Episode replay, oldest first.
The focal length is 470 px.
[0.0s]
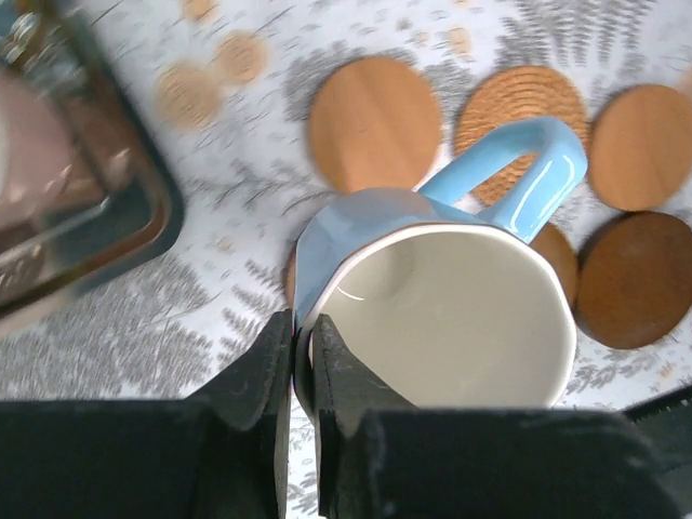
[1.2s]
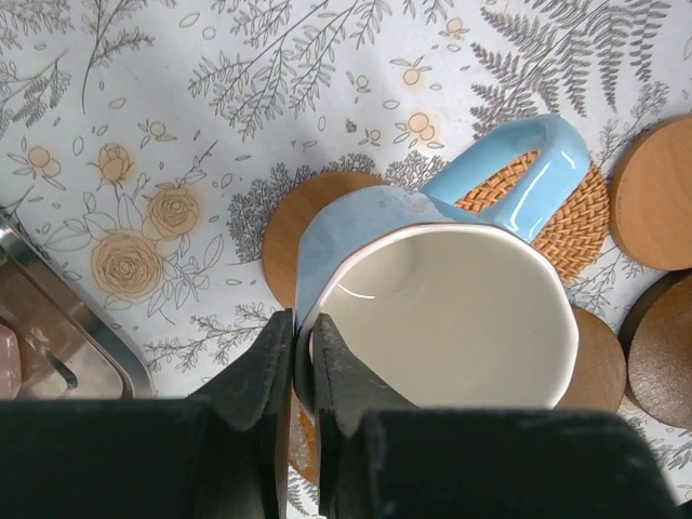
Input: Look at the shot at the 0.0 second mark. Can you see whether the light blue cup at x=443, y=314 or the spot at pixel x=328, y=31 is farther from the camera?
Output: The spot at pixel x=328, y=31.
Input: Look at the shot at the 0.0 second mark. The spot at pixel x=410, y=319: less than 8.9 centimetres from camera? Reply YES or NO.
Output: NO.
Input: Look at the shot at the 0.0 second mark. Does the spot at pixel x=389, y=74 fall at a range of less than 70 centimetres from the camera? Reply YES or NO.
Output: YES.
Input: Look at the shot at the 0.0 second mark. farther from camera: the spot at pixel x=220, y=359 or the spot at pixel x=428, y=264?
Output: The spot at pixel x=220, y=359.
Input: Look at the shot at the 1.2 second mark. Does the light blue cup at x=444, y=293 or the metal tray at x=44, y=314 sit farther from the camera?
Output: The metal tray.
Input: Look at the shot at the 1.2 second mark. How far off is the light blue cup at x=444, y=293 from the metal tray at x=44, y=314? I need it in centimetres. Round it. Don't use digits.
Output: Twenty-two centimetres.
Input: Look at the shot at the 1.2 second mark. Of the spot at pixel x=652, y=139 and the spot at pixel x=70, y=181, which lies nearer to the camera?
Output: The spot at pixel x=70, y=181.
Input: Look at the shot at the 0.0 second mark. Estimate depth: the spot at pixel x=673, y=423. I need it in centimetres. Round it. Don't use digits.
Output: Forty-three centimetres.
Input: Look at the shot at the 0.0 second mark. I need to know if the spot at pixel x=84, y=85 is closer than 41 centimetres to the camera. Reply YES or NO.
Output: YES.
